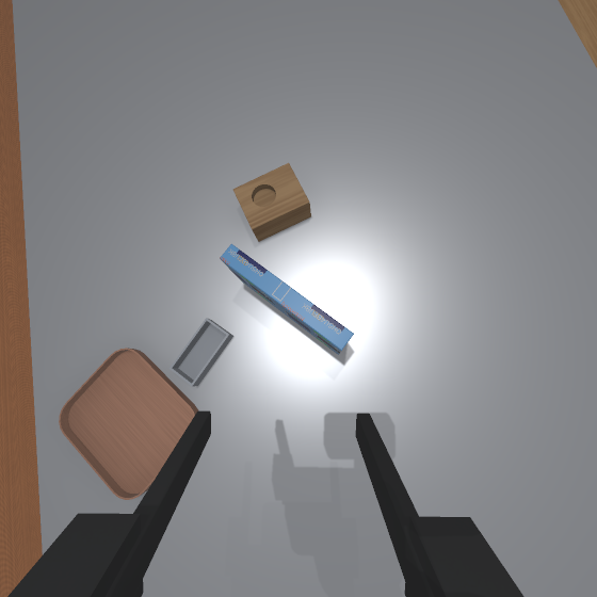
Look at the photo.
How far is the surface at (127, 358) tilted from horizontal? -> 1 degree
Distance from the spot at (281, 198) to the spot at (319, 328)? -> 17.3 cm
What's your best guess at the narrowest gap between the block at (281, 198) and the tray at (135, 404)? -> 19.4 cm
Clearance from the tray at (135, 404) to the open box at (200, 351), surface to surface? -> 1.4 cm
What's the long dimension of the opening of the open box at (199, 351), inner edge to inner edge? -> 6.6 cm
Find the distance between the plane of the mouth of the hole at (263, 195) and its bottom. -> 1.0 cm
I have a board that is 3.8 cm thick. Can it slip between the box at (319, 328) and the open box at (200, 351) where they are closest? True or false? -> true
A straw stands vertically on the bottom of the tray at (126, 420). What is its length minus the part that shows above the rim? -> 1.2 cm
